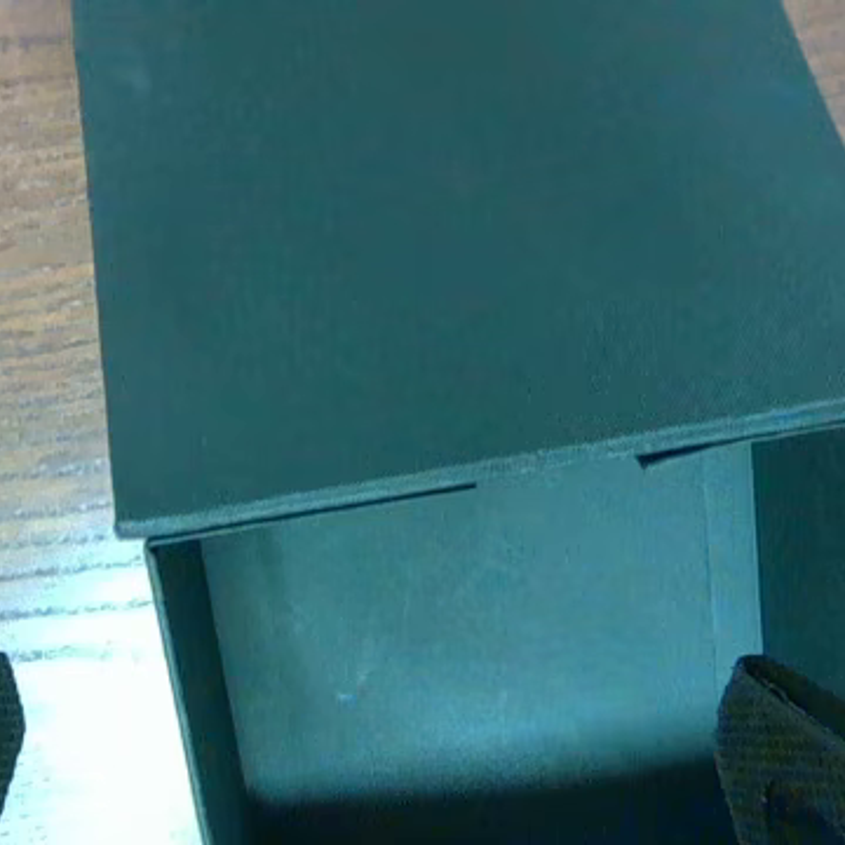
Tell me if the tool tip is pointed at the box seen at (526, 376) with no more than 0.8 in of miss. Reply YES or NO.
NO.
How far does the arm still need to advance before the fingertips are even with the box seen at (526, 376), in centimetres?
Roughly 9.4 cm.
